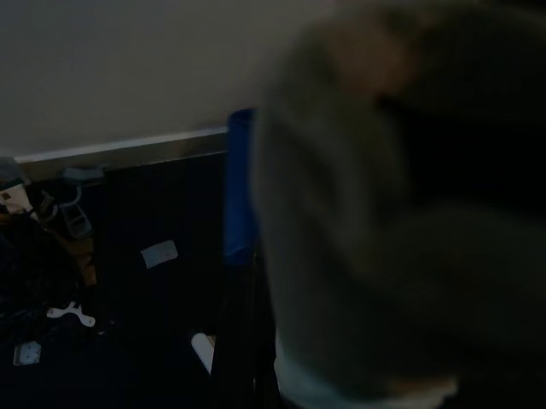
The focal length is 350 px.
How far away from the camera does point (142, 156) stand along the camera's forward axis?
2.509ft

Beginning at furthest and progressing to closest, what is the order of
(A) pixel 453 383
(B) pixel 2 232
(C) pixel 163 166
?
(C) pixel 163 166, (B) pixel 2 232, (A) pixel 453 383

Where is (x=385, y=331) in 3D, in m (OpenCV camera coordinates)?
(0.019, 0.024, 0.063)

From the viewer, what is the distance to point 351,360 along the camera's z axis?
0.199 feet

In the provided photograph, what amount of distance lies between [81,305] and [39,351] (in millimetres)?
97

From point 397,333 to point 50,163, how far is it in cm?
78.6

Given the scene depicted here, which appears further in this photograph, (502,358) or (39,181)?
(39,181)

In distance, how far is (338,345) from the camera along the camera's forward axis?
0.203ft

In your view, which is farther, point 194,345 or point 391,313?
point 194,345

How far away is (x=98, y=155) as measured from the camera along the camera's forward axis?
716mm

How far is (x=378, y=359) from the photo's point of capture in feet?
0.199

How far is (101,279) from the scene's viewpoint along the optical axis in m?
0.679

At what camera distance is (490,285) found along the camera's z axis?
68mm

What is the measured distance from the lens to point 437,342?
0.207ft

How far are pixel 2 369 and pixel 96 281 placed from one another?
0.196m

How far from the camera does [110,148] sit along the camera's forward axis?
2.339ft

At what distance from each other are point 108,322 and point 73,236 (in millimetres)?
184

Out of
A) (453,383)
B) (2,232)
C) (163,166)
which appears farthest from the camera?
(163,166)

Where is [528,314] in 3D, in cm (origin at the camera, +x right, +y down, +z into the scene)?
(4.7, 2.2, 6.6)

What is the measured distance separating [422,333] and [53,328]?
732 mm

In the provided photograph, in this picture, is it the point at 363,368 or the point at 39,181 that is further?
the point at 39,181

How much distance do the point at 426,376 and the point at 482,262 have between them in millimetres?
26

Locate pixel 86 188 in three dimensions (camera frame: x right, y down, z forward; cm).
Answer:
(-40.4, -2.6, 73.8)
